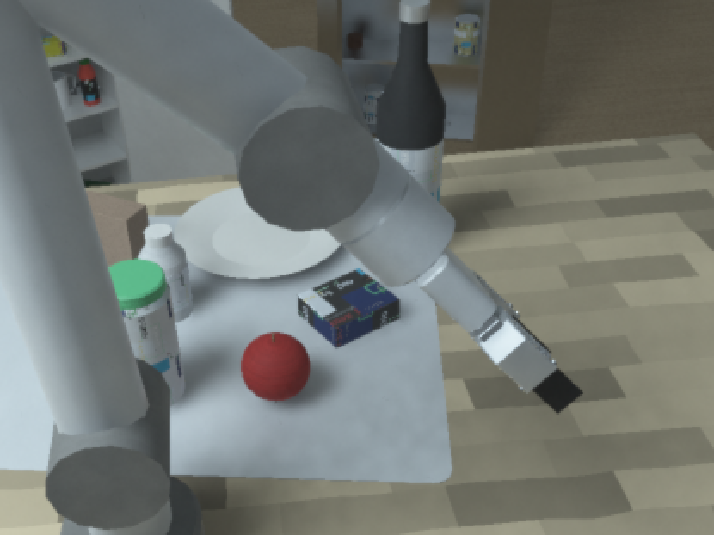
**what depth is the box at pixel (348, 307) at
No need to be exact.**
By my estimate, the box at pixel (348, 307) is 95 cm from the camera.

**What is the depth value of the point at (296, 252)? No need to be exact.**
Relative to the camera, the point at (296, 252) sits at a depth of 107 cm.

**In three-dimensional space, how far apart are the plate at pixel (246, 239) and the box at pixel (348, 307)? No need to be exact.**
The vector from the plate at pixel (246, 239) to the box at pixel (348, 307) has a length of 21 cm.

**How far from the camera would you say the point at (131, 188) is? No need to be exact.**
The z-distance from the camera to the point at (131, 188) is 121 cm.

